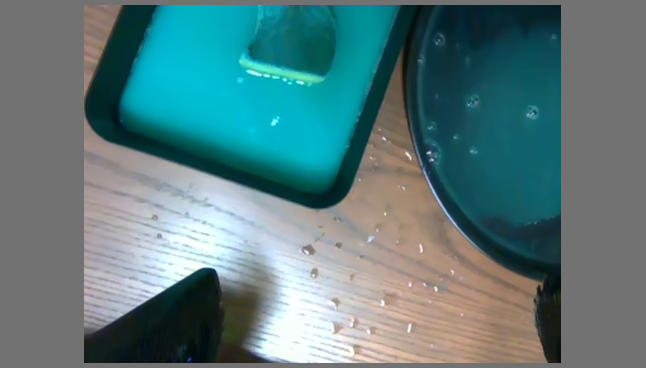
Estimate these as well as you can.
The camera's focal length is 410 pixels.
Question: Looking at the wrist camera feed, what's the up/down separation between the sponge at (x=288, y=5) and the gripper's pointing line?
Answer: 3.1 cm up

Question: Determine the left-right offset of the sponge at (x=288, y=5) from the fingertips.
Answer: 6.8 cm to the left

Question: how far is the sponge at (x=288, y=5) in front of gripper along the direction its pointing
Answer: approx. 25.3 cm

